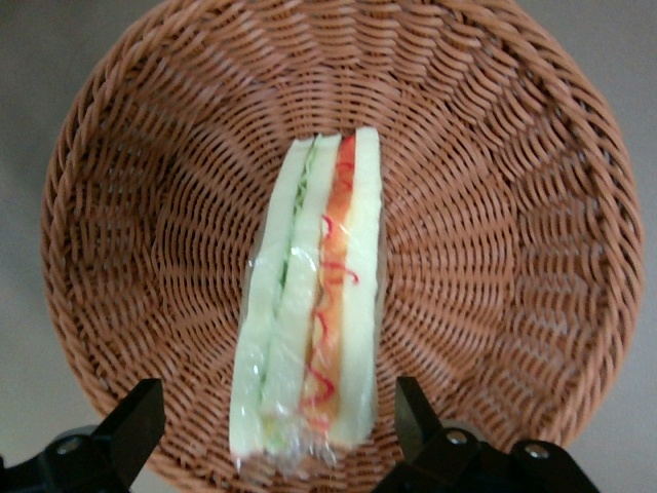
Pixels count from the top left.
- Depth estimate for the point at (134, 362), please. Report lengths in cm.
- around 23 cm
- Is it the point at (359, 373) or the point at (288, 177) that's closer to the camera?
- the point at (359, 373)
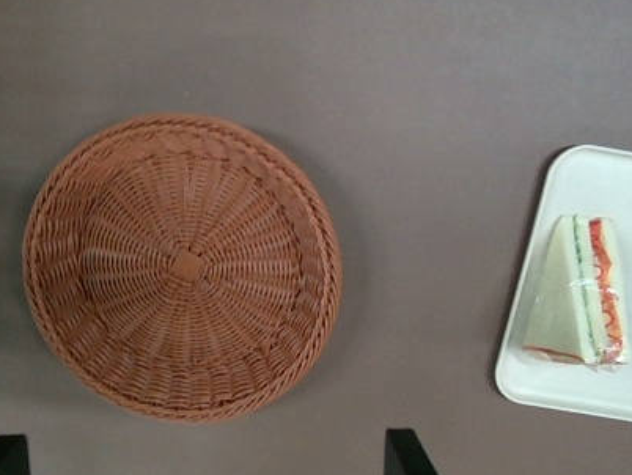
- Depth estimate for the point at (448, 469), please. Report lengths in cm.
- around 66 cm
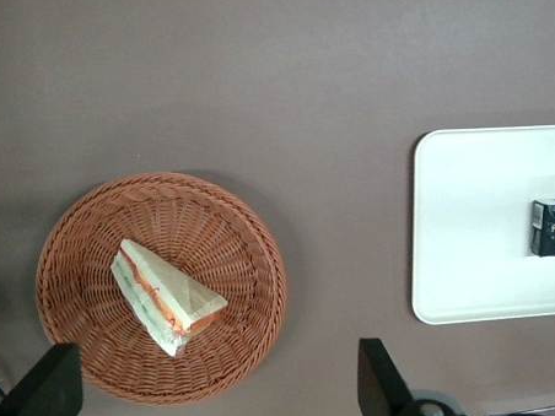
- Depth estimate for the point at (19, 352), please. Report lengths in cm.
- around 63 cm
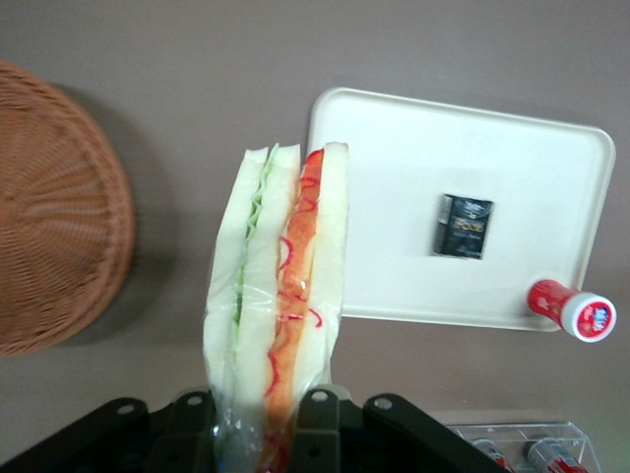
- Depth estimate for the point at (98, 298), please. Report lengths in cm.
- around 39 cm
